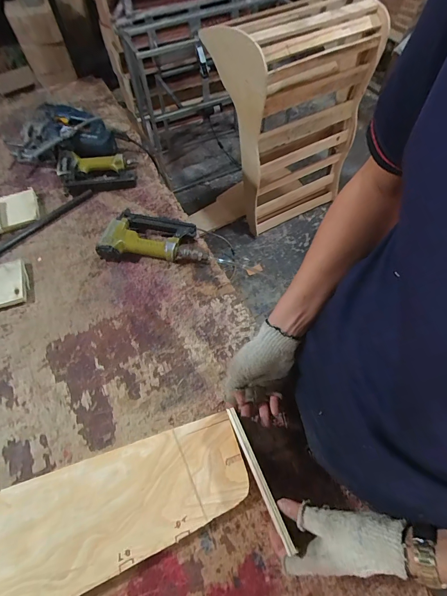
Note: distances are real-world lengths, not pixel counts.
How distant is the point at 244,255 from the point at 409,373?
133.6 centimetres

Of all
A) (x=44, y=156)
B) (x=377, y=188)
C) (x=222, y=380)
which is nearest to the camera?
(x=377, y=188)

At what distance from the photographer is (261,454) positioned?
19.90 inches

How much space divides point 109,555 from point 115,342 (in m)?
0.325

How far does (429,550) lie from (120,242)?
67.3 centimetres

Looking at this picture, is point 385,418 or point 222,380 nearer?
point 385,418

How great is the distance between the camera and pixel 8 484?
1.594 feet

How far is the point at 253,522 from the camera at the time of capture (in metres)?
0.470

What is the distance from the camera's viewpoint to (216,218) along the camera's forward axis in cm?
164.1

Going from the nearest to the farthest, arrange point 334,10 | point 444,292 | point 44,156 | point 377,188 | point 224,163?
point 444,292 < point 377,188 < point 44,156 < point 334,10 < point 224,163

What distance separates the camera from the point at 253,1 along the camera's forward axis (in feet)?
4.386

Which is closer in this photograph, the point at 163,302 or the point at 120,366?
the point at 120,366

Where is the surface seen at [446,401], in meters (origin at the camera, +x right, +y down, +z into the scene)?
(0.154, 0.071, 0.220)

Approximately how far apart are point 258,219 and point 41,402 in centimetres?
124.6

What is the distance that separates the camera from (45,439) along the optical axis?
0.527 m

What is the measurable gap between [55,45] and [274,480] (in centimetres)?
277.5

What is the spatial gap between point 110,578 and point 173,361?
31.1 centimetres

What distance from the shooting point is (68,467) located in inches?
19.25

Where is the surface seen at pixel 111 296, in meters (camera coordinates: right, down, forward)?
(-0.232, -0.004, 0.657)

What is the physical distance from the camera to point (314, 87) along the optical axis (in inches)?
45.01

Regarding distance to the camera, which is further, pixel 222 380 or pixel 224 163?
pixel 224 163

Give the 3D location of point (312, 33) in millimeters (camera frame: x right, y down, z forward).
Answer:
(278, -829, 1000)

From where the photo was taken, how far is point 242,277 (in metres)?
1.507
